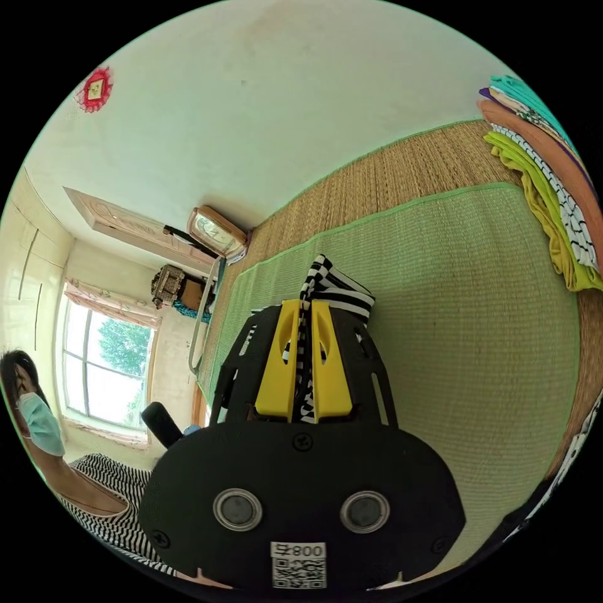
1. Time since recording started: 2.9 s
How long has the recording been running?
2.9 seconds
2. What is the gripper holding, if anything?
It is holding a piece of black and white patterned fabric.
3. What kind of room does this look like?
A bedroom or similar room in a home
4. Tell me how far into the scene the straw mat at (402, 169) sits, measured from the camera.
The range from the camera to the straw mat at (402, 169) is 289 mm.
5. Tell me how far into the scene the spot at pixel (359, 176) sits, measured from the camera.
The spot at pixel (359, 176) lies at roughly 386 mm from the camera.
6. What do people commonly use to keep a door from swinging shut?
A doorstop
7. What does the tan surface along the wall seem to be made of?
Woven straw or reed
